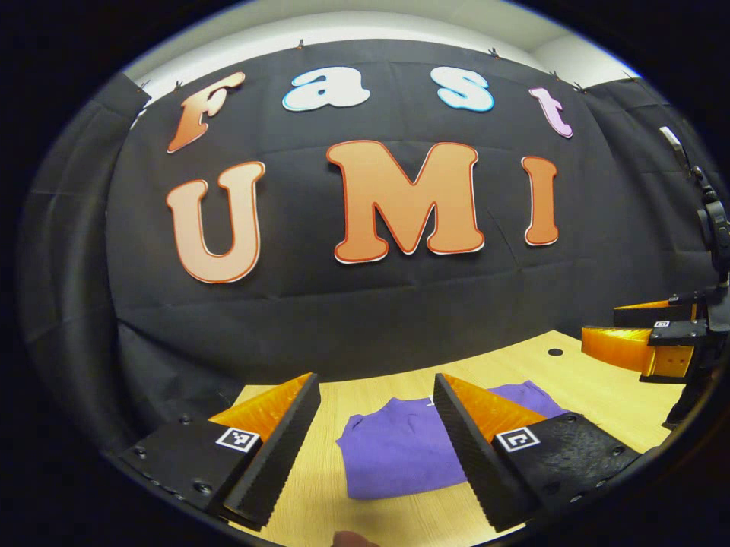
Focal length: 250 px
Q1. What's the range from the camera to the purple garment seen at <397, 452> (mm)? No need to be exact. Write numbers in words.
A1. Three hundred thirty-seven millimetres.

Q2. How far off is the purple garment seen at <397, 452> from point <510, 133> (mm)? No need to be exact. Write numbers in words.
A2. Nine hundred eighty millimetres.

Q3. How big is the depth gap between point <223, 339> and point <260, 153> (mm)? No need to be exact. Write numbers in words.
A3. Seventy-eight millimetres.

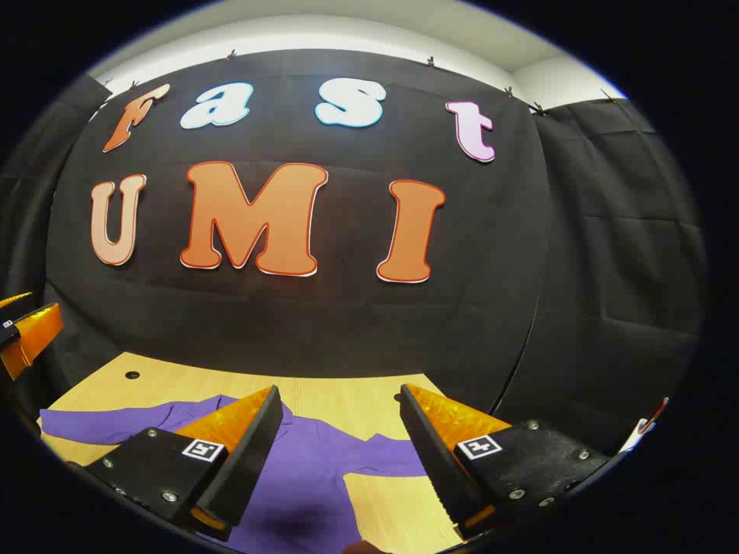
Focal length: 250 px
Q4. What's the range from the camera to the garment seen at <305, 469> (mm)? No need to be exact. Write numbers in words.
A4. Three hundred three millimetres.

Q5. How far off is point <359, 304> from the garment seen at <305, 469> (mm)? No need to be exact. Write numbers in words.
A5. Four hundred seventy-eight millimetres.

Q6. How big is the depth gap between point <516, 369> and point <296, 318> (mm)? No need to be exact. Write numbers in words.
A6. One hundred eighty-eight millimetres.

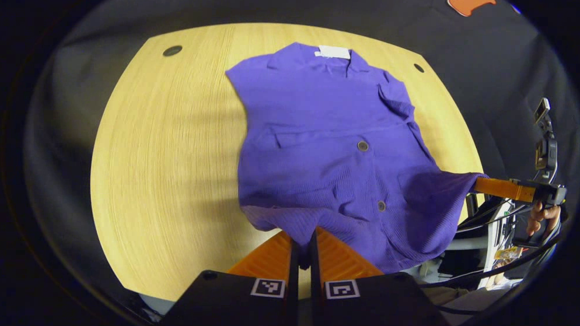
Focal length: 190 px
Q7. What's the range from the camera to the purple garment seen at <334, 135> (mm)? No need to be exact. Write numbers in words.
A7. Three hundred twenty-eight millimetres.

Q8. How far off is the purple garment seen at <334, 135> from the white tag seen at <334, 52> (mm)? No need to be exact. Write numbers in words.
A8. Three hundred two millimetres.

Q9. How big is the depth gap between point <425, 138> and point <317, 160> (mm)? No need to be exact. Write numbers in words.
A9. Seventy-nine millimetres.

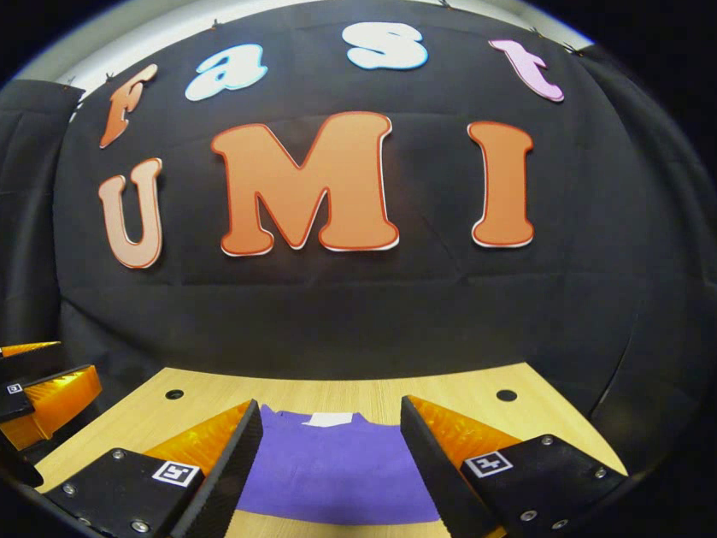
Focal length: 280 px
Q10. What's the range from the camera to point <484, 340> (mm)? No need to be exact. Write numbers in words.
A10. Six hundred fifteen millimetres.

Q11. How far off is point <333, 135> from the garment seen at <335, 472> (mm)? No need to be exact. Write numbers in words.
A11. Six hundred fifty-nine millimetres.

